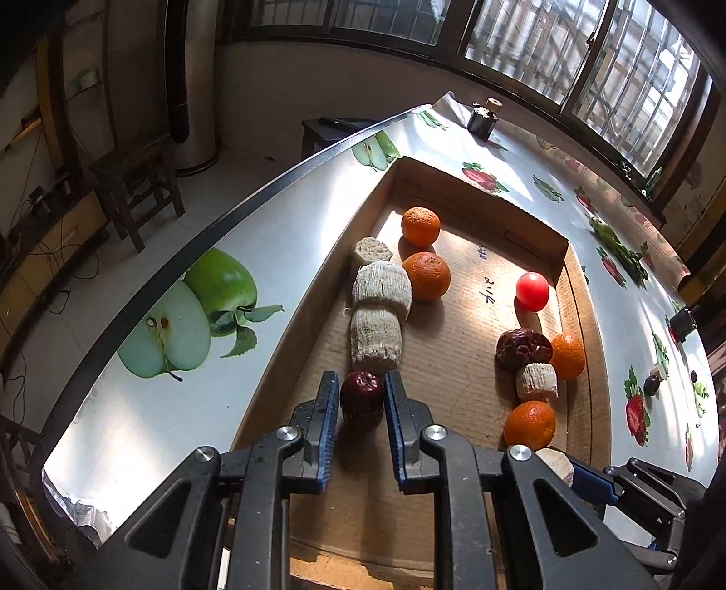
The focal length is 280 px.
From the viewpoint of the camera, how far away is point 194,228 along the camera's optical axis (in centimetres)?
114.9

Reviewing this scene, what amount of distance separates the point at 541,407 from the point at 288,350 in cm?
13.9

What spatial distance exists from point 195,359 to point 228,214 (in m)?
0.11

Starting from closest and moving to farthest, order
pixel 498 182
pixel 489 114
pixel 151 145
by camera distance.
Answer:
1. pixel 498 182
2. pixel 489 114
3. pixel 151 145

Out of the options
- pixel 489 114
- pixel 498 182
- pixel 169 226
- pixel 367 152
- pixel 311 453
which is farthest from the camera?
pixel 169 226

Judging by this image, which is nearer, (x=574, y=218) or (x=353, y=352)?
(x=353, y=352)

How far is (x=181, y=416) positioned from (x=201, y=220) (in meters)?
1.38

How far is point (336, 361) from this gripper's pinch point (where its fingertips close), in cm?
2.5

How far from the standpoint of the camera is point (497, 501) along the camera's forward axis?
0.06 metres

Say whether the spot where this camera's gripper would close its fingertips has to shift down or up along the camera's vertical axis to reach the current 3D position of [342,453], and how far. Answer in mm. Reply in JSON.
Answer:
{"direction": "down", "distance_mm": 37}

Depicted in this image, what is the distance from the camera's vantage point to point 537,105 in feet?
2.76

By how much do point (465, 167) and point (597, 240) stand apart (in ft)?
0.93

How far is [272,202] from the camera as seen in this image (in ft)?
0.58

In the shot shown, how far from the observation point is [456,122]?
0.49 meters

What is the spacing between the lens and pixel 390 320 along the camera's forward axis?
0.465ft

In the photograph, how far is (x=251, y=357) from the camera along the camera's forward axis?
142 millimetres

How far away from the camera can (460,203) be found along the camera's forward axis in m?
0.24

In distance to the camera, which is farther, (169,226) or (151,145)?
(169,226)

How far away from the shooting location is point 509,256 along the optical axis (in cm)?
24.0

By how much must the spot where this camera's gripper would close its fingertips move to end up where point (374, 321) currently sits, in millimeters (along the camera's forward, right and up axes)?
(9, 6, 27)

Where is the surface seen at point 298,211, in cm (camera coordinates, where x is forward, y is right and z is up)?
(19.1, -4.6, 6.9)

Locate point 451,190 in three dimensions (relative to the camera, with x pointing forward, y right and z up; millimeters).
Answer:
(240, 85, 110)

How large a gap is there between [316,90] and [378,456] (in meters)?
1.57

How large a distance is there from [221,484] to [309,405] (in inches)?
1.73

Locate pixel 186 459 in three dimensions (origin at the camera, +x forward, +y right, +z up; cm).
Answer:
(6.1, -5.2, -4.5)

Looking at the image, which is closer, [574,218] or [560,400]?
[560,400]

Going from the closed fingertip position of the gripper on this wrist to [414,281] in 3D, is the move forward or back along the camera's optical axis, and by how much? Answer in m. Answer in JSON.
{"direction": "forward", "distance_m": 0.039}
